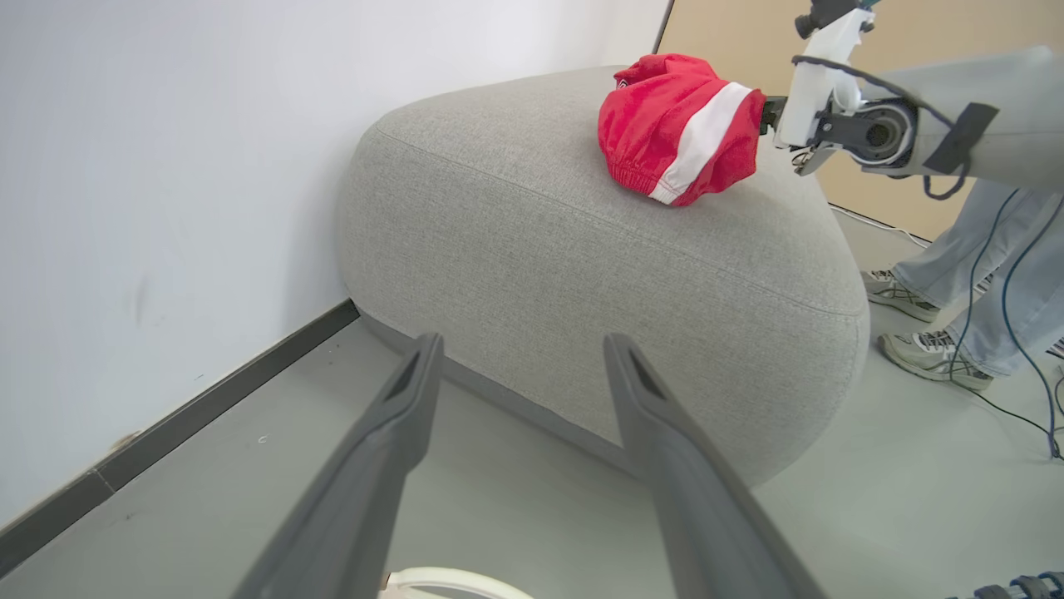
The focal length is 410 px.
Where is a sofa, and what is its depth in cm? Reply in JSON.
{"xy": [582, 249], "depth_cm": 35.3}
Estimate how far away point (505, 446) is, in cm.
51.2
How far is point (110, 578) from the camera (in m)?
0.313
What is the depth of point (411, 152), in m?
0.397
